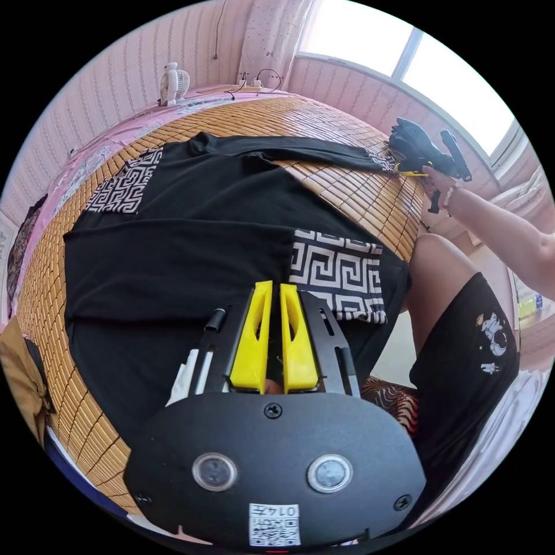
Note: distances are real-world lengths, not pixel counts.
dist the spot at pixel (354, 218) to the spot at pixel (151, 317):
316 mm
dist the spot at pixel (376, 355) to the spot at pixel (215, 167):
382 mm
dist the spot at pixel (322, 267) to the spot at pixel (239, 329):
134 mm
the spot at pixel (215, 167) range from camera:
231 mm
